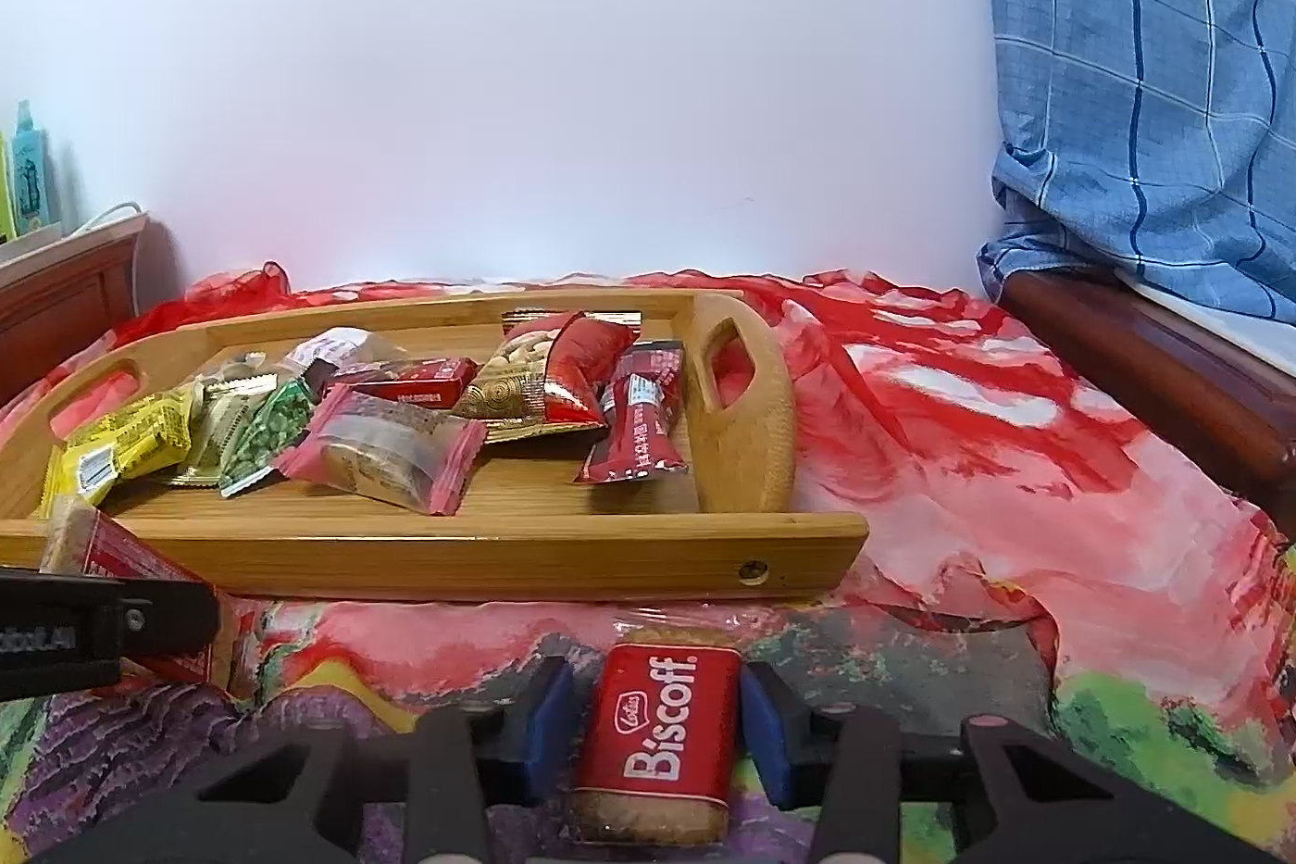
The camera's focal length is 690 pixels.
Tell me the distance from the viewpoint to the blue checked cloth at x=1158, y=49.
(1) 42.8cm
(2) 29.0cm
1
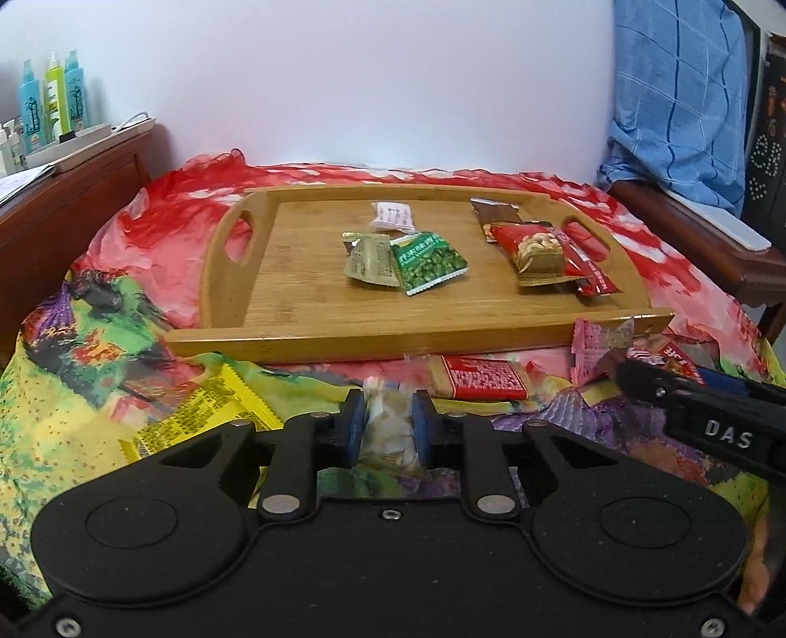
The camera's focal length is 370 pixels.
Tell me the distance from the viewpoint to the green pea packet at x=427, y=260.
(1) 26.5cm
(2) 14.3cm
1
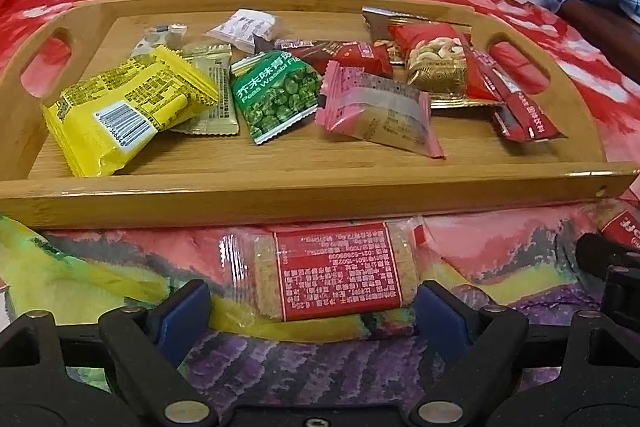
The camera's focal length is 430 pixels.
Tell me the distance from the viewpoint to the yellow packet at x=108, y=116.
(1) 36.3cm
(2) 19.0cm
2
